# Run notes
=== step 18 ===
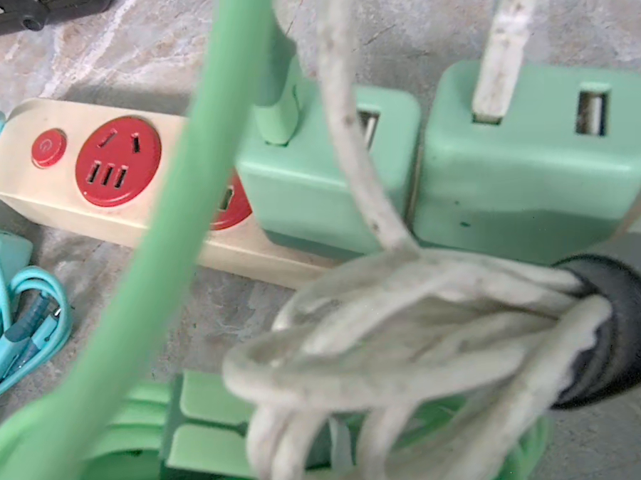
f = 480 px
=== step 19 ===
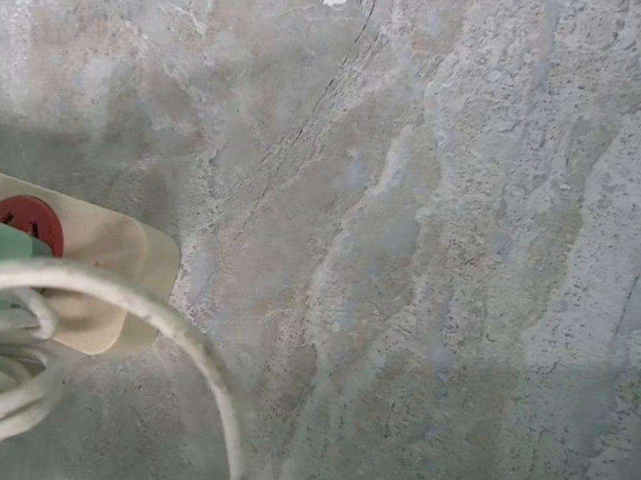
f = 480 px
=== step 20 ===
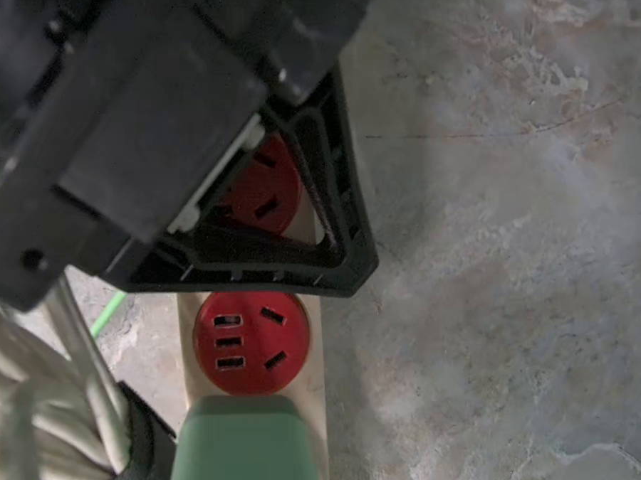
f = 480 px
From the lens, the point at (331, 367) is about 189 mm away.
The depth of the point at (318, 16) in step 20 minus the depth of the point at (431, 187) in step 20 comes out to -124 mm.
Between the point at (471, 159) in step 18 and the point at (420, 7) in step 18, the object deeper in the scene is the point at (420, 7) in step 18.
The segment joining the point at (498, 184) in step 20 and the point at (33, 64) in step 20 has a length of 172 mm.
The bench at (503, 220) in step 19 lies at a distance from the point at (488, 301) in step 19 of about 27 mm.
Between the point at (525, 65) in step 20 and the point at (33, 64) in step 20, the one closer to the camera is the point at (33, 64) in step 20.
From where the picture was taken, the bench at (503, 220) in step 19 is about 179 mm away.
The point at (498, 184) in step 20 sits 200 mm from the camera.
